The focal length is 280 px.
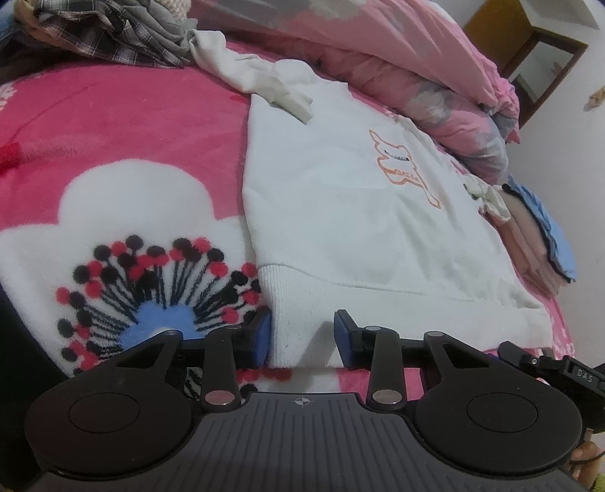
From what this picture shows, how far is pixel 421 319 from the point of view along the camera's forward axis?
20.3 centimetres

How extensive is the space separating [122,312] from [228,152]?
158 mm

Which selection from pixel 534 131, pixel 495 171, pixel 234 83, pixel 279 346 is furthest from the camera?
pixel 534 131

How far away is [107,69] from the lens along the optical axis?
0.21m

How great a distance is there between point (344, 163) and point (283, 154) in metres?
0.09

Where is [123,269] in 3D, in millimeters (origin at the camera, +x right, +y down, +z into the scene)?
(-96, 10, 128)

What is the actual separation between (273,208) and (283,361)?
0.356 feet

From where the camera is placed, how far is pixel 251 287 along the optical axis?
0.16 m

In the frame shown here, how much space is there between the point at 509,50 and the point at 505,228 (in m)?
2.44

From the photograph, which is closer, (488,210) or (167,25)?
(167,25)

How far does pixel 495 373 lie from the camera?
0.202ft

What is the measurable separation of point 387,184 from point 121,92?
12.51 inches

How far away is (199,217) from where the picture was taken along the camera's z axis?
170 mm

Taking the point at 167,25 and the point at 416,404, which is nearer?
the point at 416,404

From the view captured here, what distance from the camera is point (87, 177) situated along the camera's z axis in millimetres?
138

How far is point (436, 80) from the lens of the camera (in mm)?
597

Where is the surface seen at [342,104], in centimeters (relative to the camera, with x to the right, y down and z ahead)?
(7.1, -27.3, 48.1)

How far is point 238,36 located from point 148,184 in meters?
0.51

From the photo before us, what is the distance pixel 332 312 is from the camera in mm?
160

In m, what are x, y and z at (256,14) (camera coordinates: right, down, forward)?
(-0.093, -0.456, 0.403)

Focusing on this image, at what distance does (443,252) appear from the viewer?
0.28 metres

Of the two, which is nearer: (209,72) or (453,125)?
(209,72)

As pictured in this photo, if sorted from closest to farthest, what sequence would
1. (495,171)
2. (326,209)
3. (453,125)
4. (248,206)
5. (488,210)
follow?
(248,206) → (326,209) → (488,210) → (453,125) → (495,171)
